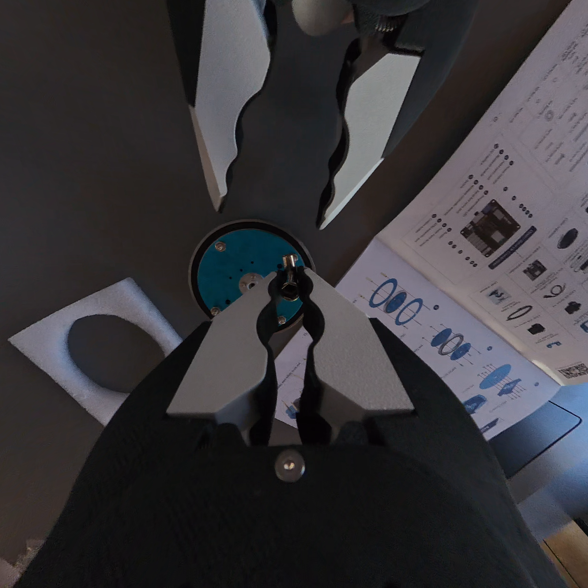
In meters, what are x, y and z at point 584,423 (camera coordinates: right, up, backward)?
(0.356, -0.159, -0.302)

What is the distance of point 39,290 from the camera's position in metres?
0.20

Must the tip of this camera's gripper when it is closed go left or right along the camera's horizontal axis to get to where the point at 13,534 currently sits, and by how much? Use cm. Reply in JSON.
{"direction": "left", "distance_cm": 36.7}

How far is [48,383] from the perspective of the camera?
0.24 m

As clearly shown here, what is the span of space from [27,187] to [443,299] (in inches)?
13.28

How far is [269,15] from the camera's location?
0.303 ft

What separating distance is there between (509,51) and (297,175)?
0.15 metres

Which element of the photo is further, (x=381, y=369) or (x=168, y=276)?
(x=168, y=276)

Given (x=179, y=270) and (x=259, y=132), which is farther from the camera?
(x=179, y=270)

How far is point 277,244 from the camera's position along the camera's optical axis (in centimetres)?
17.5

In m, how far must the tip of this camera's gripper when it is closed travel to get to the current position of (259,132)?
0.10

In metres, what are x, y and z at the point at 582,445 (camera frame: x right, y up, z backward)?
(0.372, -0.195, -0.318)

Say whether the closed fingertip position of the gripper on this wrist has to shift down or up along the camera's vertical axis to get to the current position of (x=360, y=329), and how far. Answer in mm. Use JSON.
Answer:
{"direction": "down", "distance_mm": 26}

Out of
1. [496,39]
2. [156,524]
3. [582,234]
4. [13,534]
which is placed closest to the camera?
[156,524]

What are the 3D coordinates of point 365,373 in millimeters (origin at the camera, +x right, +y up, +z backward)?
(21, -24, -74)

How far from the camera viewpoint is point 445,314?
230 millimetres

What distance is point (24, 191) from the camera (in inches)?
6.89

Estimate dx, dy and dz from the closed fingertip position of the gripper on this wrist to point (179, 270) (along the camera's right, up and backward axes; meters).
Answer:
(-0.092, 0.006, -0.050)

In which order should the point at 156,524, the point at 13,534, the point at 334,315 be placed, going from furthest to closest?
the point at 13,534, the point at 334,315, the point at 156,524

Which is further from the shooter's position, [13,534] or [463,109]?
[13,534]

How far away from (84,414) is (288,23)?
37.5 cm

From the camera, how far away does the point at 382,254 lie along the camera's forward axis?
206 mm

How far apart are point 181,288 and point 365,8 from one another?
0.20 m

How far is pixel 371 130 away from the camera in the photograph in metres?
0.12

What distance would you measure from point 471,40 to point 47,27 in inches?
10.08

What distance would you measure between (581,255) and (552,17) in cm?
16.4

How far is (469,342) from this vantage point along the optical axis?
0.801ft
